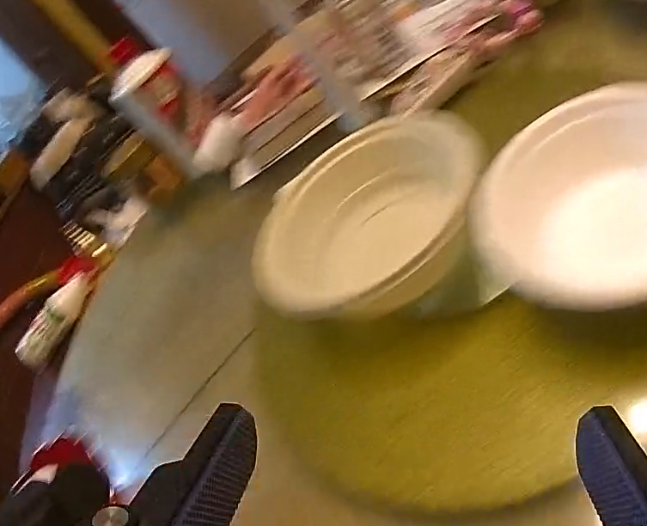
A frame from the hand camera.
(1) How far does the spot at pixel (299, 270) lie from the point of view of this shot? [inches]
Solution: Looks like 13.6 inches.
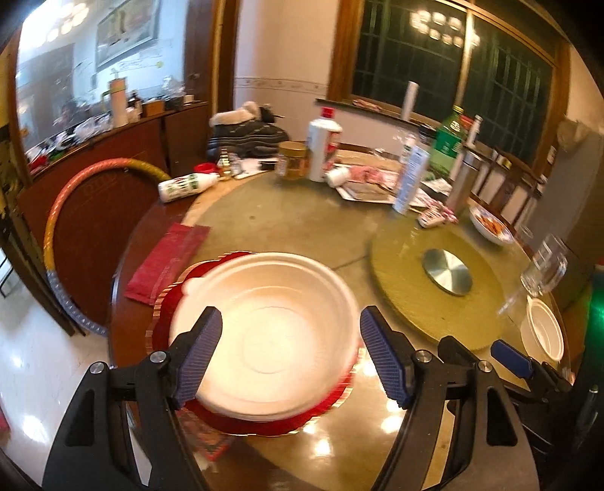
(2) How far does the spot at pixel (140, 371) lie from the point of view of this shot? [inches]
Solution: Looks like 2.4 inches.
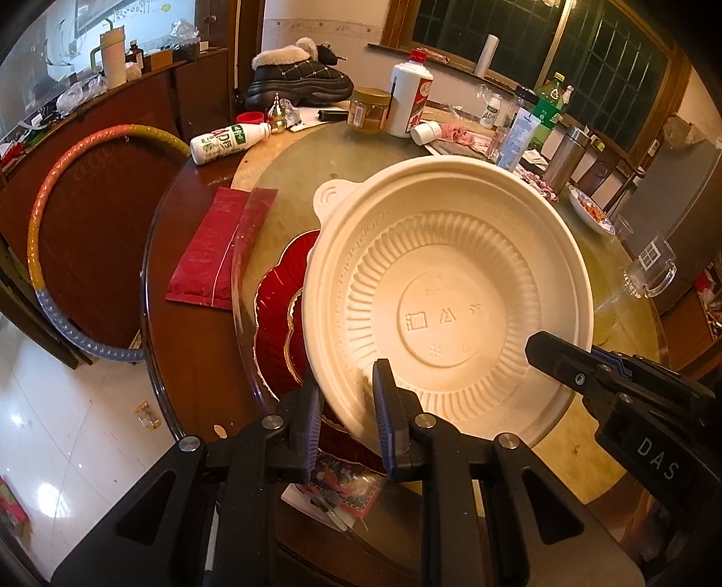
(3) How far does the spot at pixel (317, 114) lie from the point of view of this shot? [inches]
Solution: Looks like 19.8 inches.
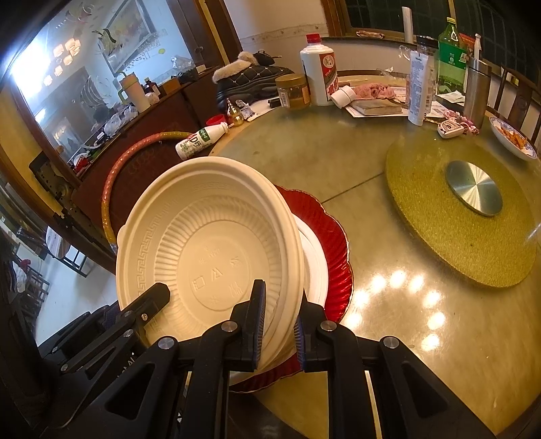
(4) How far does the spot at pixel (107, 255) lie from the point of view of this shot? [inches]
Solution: Looks like 36.3 inches.
